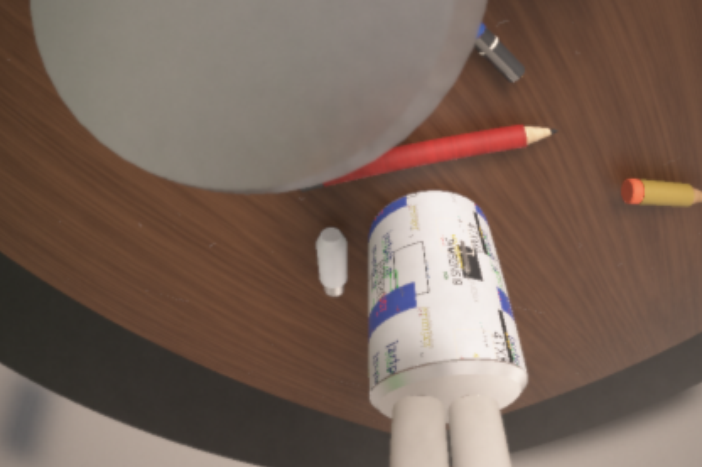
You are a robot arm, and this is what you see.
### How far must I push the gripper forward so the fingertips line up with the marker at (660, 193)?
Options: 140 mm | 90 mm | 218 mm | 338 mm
140 mm

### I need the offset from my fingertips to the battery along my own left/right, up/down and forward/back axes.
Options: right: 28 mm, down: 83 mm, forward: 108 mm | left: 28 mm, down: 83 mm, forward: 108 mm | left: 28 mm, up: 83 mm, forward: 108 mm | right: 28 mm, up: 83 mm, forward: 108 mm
right: 28 mm, up: 83 mm, forward: 108 mm

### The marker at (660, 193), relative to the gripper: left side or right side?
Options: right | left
right

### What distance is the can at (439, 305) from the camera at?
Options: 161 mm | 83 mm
161 mm

